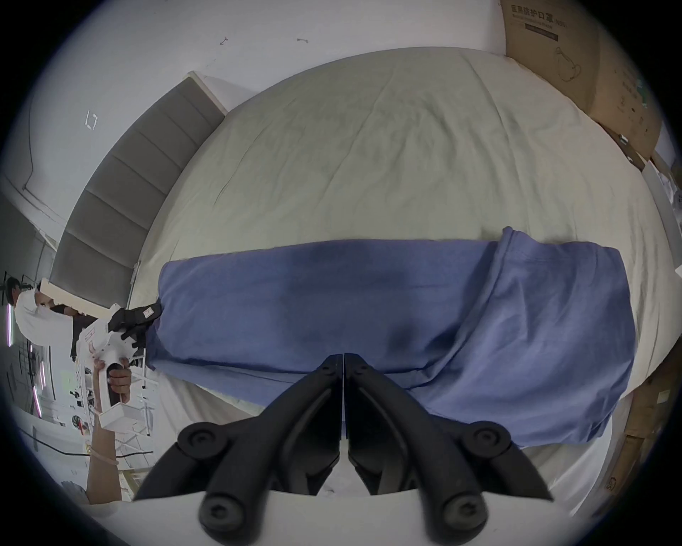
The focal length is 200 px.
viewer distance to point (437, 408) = 119 mm
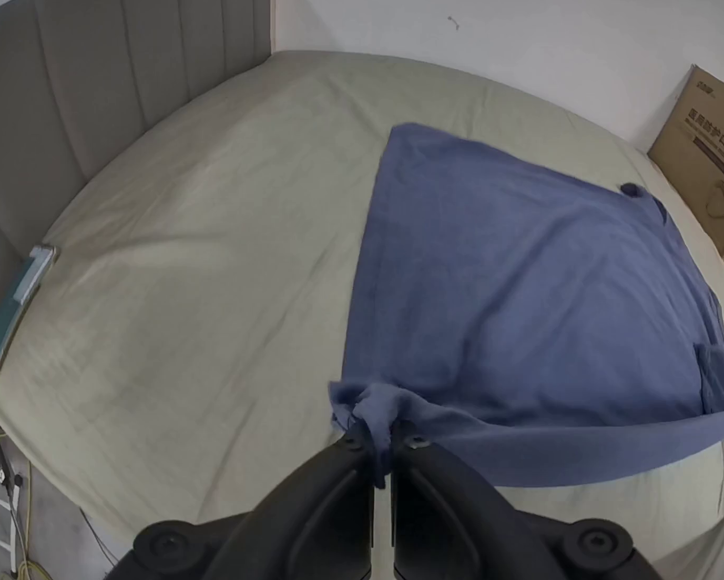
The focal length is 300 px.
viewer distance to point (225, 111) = 449 mm
